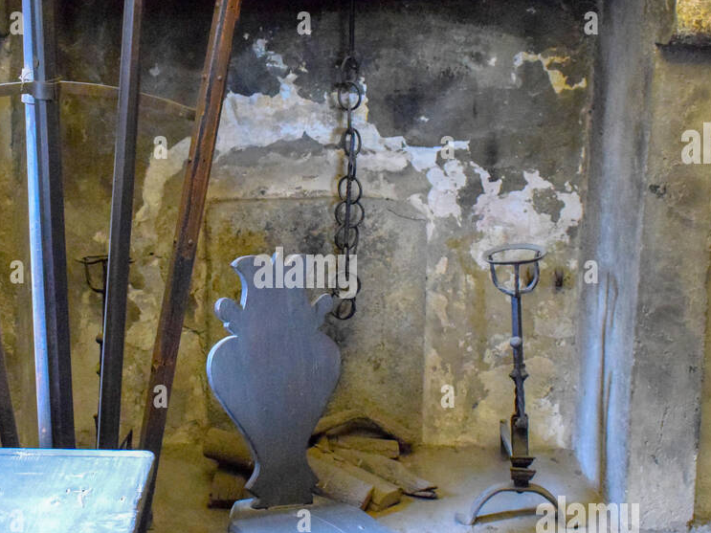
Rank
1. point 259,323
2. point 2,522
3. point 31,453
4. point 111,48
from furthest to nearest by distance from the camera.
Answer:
point 111,48 → point 259,323 → point 31,453 → point 2,522

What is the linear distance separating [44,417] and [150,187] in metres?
1.34

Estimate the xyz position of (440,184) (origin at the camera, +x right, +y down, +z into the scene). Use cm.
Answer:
(30, -29, 403)

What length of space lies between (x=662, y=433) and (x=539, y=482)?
50 cm

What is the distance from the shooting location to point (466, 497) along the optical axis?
149 inches

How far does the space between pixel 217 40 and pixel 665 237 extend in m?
1.57

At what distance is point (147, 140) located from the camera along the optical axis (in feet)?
12.8

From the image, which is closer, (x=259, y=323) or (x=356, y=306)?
(x=259, y=323)

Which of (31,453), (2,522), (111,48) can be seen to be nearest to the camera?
(2,522)

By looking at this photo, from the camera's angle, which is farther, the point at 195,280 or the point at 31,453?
the point at 195,280

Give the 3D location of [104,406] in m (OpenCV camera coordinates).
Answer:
(-0.64, 0.36, 2.83)

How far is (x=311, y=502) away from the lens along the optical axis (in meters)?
3.18

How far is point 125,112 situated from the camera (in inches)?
108

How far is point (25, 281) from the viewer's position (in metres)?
3.53

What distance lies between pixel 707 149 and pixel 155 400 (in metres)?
1.87

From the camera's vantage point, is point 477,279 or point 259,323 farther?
point 477,279

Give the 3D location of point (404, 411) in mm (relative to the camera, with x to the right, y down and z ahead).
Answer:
(182, 543, 4168)

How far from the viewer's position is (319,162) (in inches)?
157

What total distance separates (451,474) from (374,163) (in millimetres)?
1140

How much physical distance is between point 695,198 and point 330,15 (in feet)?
4.46

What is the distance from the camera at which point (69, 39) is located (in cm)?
377

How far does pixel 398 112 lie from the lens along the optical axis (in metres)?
3.98

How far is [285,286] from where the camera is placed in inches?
121
